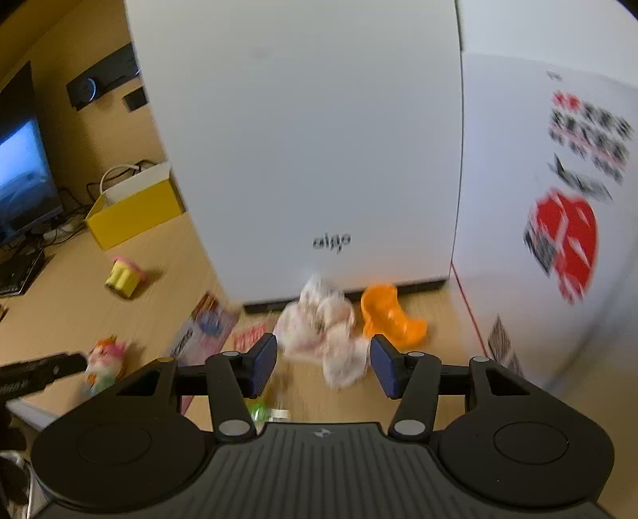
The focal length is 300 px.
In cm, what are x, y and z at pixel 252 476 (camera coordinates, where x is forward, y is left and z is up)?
(4.2, 1.3, -3.6)

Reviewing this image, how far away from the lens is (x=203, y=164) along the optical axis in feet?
0.71

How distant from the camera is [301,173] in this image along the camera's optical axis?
22.2cm

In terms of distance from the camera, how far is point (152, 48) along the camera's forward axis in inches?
5.78

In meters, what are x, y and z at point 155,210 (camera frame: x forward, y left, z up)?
(0.512, 0.335, 0.124)

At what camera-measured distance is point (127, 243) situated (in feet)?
1.66

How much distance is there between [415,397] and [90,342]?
0.43 meters

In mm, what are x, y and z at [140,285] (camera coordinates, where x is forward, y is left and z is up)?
(394, 283, -19)

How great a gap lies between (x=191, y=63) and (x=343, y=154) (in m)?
0.14

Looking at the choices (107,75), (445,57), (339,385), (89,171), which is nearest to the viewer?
(445,57)

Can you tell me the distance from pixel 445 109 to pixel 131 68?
0.69 meters

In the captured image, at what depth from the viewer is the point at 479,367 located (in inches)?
3.13

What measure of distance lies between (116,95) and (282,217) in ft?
2.15

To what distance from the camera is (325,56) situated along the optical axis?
16.2 cm

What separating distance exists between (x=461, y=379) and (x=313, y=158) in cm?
18.5

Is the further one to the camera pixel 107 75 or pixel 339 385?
pixel 107 75

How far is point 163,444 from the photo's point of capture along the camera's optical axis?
46 mm

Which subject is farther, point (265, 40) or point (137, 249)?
point (137, 249)

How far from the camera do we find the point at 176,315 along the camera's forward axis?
338 millimetres

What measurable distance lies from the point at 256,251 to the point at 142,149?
23.01 inches

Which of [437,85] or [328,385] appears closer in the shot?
[437,85]

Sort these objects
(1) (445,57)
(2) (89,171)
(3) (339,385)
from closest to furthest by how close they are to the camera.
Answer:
(1) (445,57), (3) (339,385), (2) (89,171)

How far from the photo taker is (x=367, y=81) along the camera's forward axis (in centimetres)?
17.2
